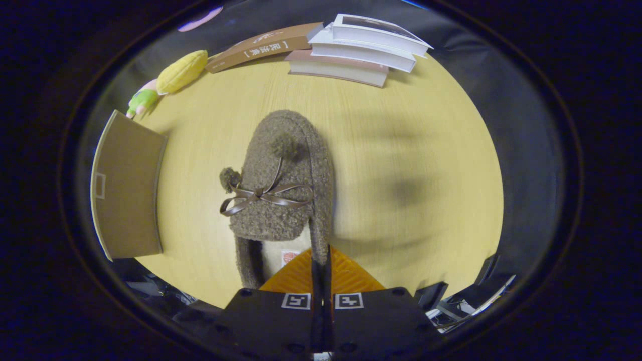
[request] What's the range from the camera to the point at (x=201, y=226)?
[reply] 18.2 cm
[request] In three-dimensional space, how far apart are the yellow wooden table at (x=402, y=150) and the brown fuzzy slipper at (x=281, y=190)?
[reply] 16.3 cm
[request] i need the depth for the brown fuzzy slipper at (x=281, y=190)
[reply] 11.8 cm
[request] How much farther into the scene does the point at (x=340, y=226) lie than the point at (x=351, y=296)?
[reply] 11.6 cm
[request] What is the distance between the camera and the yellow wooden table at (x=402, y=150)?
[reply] 19.4 cm
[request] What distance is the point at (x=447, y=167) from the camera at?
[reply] 19.3 cm
